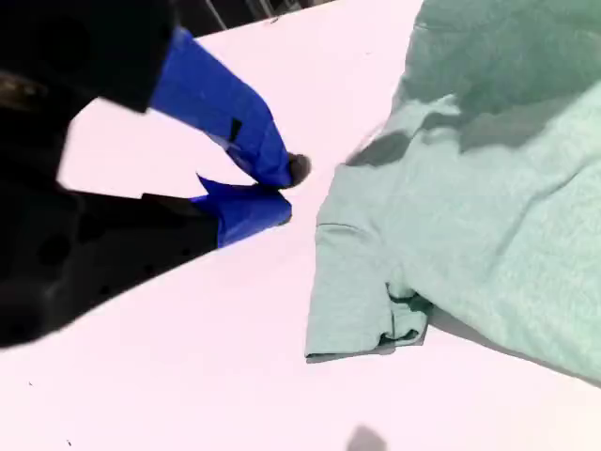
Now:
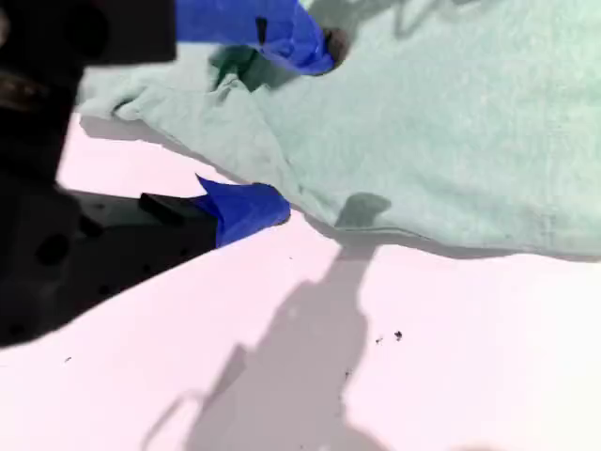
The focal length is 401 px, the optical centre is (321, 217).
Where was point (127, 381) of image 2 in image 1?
out of view
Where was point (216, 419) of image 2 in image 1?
out of view
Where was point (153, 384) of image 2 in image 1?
out of view
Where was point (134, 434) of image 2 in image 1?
out of view
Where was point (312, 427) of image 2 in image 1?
out of view
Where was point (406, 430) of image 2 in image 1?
out of view
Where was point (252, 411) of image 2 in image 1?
out of view
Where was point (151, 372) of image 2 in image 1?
out of view
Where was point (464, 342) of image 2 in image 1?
out of view
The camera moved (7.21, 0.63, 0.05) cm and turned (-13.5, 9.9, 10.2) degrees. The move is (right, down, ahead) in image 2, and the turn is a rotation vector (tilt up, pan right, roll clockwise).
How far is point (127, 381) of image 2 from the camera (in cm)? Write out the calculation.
Match in image 1: out of view, so can't triangulate
Estimated depth ≈ 18.7 cm
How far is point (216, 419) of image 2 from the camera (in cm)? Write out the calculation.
Match in image 1: out of view, so can't triangulate
Estimated depth ≈ 16.2 cm
